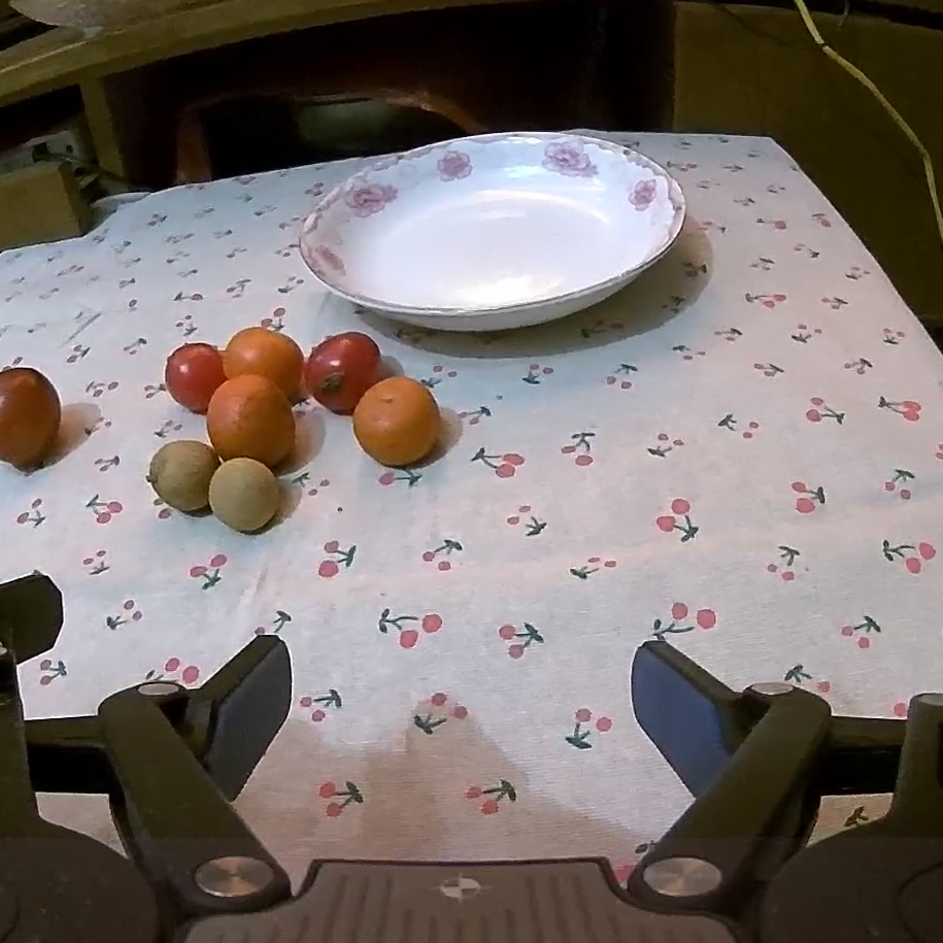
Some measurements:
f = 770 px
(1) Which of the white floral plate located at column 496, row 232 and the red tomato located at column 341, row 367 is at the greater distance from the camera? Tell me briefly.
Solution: The white floral plate.
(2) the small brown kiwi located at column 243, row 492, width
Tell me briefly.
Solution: Looks like 0.026 m.
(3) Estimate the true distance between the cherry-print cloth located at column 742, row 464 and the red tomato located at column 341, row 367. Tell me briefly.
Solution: It comes to 0.156 m.
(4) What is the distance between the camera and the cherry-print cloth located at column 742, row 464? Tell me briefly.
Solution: 0.256 m.
